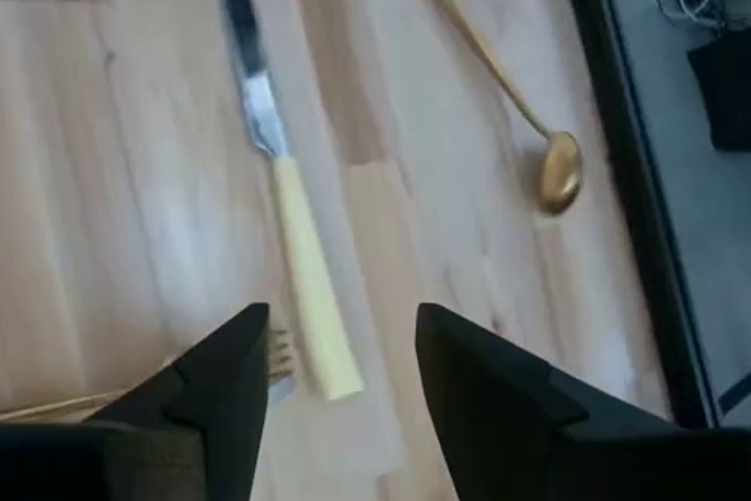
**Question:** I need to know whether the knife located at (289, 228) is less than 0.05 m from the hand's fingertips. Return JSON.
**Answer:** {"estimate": false}

